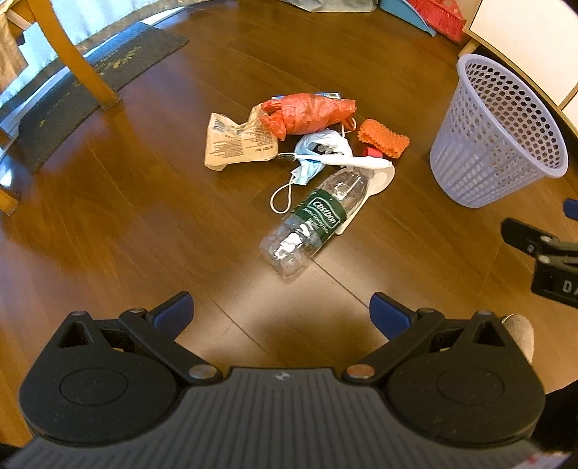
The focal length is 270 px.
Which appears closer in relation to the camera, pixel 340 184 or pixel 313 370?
pixel 313 370

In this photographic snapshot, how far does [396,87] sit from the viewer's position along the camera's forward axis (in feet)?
1.761

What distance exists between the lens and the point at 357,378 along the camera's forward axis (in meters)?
0.060

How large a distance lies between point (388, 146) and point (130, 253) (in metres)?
0.469

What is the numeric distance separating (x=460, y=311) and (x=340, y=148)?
34.3cm

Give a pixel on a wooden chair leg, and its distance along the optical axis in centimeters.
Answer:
(83,68), 38.1 centimeters

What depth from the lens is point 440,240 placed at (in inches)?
16.55

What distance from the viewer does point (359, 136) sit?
0.433m

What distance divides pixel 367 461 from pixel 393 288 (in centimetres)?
39.3

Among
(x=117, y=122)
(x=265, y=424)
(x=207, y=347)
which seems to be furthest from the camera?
(x=117, y=122)

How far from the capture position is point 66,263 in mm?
400

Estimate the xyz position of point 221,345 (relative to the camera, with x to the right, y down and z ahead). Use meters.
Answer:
(-0.092, 0.157, 0.367)

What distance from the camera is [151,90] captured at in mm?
526

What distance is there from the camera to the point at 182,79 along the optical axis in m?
0.534

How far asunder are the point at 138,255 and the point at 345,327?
34.5 cm

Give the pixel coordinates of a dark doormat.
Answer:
(65, 108)

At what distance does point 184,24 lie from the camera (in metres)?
0.634

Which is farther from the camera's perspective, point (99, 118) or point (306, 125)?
point (99, 118)

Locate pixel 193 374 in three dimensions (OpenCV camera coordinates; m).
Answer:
(-0.023, 0.035, 0.061)
